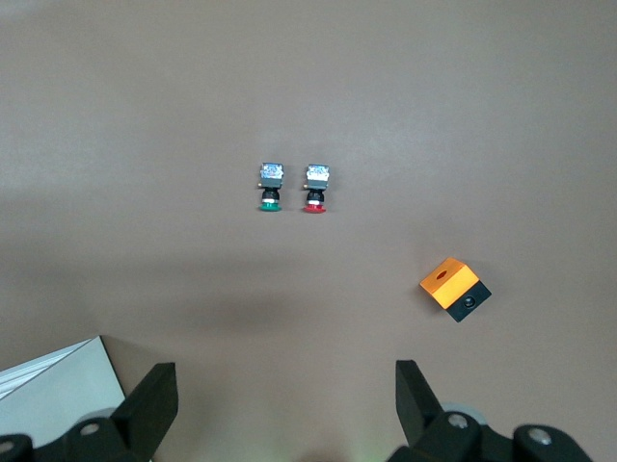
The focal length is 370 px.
What's the range from the camera to pixel (537, 307)?
=> 26 inches
Estimate depth: pixel (524, 55).
=> 24 inches
Camera-wise, pixel (417, 403) or pixel (497, 112), which is closer?
=> Pixel (417, 403)
What's the 3D distance pixel (417, 403) to pixel (118, 252)?
=> 26 inches
